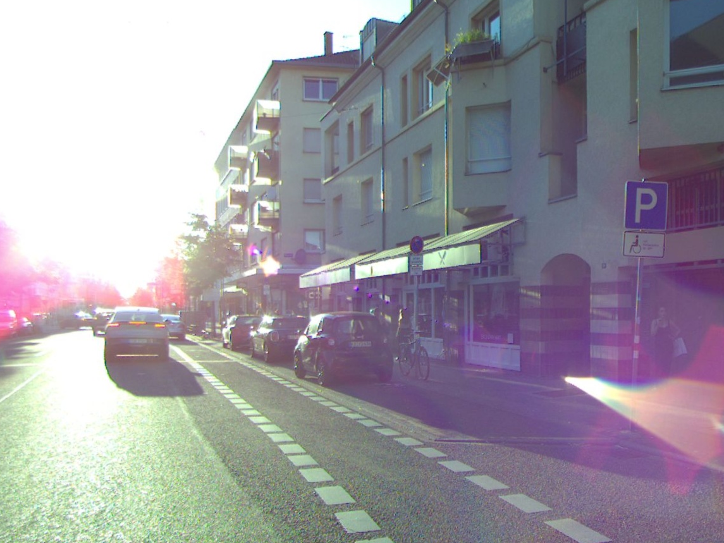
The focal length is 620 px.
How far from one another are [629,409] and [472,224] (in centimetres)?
849

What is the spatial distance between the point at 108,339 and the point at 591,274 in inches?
538

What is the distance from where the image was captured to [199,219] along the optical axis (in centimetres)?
3909

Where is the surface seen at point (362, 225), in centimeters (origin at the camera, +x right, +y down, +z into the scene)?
(4, -175, 2514)

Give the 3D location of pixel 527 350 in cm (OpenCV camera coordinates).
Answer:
(385, 177, 1417)

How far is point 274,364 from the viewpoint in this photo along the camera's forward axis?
17317mm

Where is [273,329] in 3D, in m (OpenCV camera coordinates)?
(-2.74, 1.74, 19.76)

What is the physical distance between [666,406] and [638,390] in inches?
62.8

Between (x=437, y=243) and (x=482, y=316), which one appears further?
(x=482, y=316)

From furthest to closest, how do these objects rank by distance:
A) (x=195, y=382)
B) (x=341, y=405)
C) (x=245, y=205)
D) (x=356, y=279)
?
1. (x=245, y=205)
2. (x=356, y=279)
3. (x=195, y=382)
4. (x=341, y=405)

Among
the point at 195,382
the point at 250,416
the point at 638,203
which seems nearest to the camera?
the point at 638,203

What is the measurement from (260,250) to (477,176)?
32101 mm

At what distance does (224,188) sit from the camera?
6284cm

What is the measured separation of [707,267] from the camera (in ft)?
36.6

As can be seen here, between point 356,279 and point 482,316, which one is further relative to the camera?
point 356,279

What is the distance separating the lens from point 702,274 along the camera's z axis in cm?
1130

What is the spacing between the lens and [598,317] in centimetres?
1198

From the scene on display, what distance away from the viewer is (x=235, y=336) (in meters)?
26.0

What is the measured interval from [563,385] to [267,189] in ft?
101

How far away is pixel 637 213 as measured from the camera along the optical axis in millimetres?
7760

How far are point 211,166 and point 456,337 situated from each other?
57.3 metres

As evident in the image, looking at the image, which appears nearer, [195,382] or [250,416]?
[250,416]

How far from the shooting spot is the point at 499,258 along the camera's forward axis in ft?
49.1
